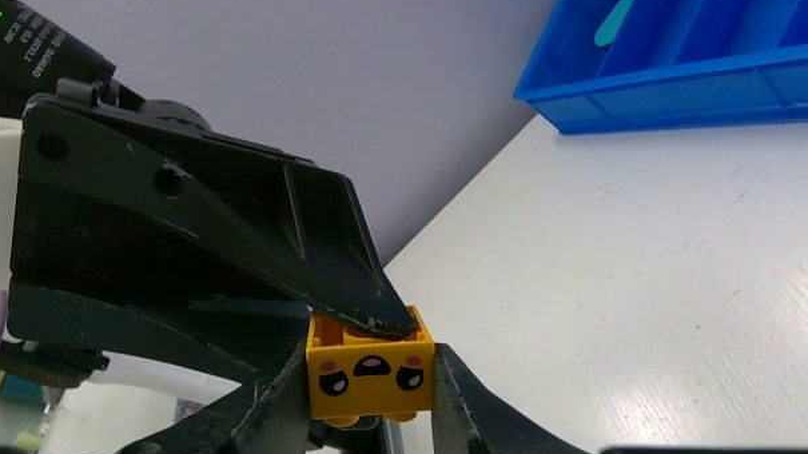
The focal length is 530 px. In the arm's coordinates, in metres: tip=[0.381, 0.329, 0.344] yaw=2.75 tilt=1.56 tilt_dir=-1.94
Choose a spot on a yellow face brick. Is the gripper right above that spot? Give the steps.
Yellow face brick: at (369, 365)
Where the gripper would land: (372, 351)
Gap right in the image ~ 0.007 m
Gap up in the image ~ -0.010 m
Image right, in the arm's axes = (cos(yaw), sin(yaw)) = (cos(2.75), sin(2.75)) = (-0.924, 0.382)
Image up, in the arm's axes = (-sin(yaw), cos(yaw)) = (-0.382, -0.924)
Move = gap right * image right + gap up * image up = 0.007 * (-0.924, 0.382) + (-0.010) * (-0.382, -0.924) = (-0.003, 0.012) m
Goal = tip + move = (0.381, 0.329) + (-0.003, 0.012) = (0.378, 0.341) m
Distance to move = sqrt((-0.003)**2 + 0.012**2) = 0.012 m
Lined up (within 0.02 m)? 0.012 < 0.02, so yes
